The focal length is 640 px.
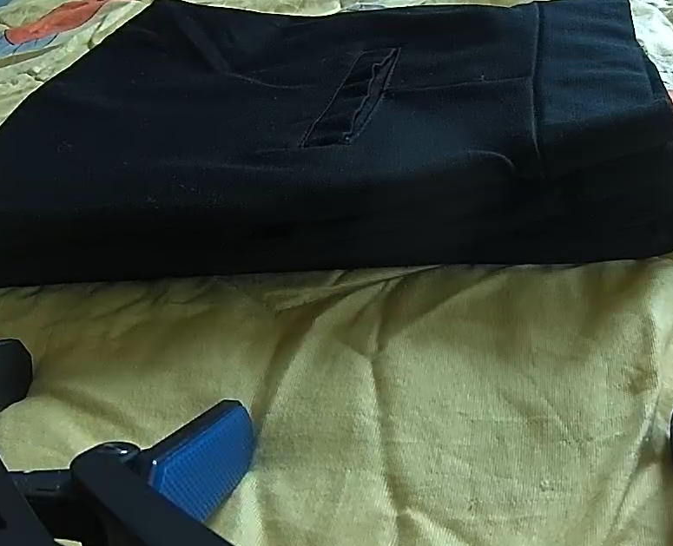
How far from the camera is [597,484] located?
0.446 feet

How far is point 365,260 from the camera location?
20.1 cm

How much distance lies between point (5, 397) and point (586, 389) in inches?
6.78

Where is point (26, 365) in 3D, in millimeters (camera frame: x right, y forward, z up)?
(-102, 193, -30)

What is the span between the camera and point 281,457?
0.526ft

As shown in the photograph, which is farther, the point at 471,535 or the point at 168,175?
the point at 168,175

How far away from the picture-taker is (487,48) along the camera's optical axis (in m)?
0.24

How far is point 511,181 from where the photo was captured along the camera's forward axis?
0.604 ft

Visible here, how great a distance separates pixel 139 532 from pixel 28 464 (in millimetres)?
116

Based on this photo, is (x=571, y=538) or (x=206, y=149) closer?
(x=571, y=538)

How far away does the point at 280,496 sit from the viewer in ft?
0.50

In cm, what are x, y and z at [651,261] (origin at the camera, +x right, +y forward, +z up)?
(9.7, 18.5, 0.3)

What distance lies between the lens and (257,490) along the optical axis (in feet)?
0.51

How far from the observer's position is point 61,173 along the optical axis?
218 millimetres

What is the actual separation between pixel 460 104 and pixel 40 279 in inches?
6.34

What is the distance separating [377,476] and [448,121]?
0.12 metres

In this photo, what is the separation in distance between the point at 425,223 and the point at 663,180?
74 millimetres

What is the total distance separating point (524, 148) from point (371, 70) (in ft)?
0.31

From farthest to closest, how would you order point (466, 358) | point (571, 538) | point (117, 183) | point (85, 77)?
1. point (85, 77)
2. point (117, 183)
3. point (466, 358)
4. point (571, 538)

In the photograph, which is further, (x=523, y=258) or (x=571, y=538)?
(x=523, y=258)

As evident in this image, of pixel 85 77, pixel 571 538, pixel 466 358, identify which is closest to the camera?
pixel 571 538

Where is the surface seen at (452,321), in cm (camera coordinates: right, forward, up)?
(3.3, 18.4, -1.4)

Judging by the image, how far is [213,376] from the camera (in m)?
0.19
